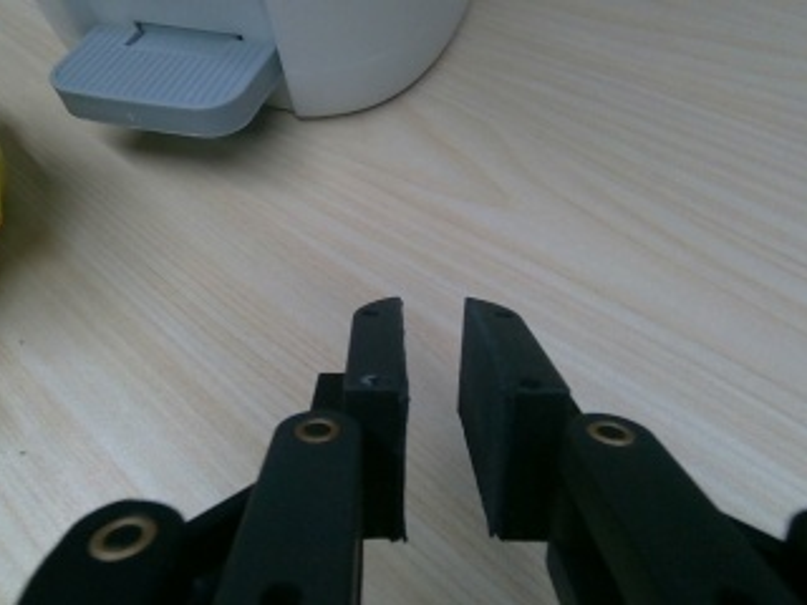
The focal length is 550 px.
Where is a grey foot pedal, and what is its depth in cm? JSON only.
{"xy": [160, 79], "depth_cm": 16.9}
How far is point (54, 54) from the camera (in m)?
0.23
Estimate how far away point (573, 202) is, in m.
0.17
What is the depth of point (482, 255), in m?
0.17
